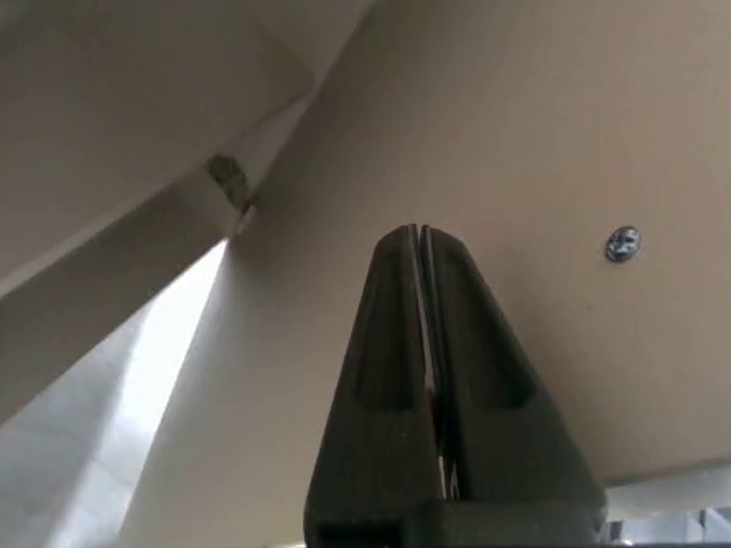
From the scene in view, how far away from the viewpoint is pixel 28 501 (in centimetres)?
57.9

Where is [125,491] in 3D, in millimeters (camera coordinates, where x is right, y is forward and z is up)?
(-283, 635, -258)

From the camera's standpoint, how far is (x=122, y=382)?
0.681 m

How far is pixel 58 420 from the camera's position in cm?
62.6

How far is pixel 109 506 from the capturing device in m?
0.619

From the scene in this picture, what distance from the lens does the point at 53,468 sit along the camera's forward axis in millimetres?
603

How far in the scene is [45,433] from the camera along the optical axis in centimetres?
61.4

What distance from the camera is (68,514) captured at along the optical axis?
0.593 metres

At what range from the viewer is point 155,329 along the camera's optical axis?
72.3cm

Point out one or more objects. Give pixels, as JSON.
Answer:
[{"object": "pale panel", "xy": [712, 152]}, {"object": "screw", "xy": [621, 241]}]
